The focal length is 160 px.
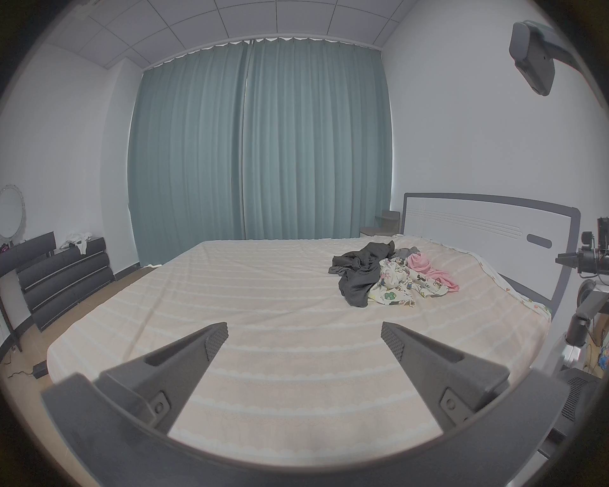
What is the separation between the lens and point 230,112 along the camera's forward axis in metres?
1.375

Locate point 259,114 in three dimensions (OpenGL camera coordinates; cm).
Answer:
(-46.5, 135.4, -142.0)

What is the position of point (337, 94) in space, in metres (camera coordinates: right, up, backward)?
(0.382, 1.665, -1.422)

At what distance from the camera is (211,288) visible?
617 mm

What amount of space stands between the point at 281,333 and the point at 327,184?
1.571m

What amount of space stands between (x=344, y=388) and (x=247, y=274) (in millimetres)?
646

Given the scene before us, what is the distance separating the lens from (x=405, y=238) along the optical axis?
1048 millimetres

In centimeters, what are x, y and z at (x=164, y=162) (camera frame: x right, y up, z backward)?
(-163.9, 94.5, -144.7)

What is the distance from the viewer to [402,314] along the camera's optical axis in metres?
0.457

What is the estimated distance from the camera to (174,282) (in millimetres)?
638

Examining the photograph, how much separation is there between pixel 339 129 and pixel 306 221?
1078mm

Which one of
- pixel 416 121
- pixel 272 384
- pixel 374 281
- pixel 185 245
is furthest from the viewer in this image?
pixel 185 245

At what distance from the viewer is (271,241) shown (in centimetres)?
139.1

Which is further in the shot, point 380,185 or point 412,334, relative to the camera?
point 380,185

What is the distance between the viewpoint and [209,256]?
100.6 cm

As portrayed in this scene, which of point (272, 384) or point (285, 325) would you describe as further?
point (285, 325)

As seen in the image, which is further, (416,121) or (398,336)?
(416,121)

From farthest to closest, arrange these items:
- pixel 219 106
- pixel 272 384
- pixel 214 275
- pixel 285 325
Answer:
pixel 219 106 > pixel 214 275 > pixel 285 325 > pixel 272 384

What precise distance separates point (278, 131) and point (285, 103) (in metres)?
0.344

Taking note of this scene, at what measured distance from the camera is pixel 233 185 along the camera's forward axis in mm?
1587

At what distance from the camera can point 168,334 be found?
0.342 metres

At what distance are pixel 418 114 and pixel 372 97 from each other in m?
0.683

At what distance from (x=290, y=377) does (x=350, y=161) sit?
1.873m
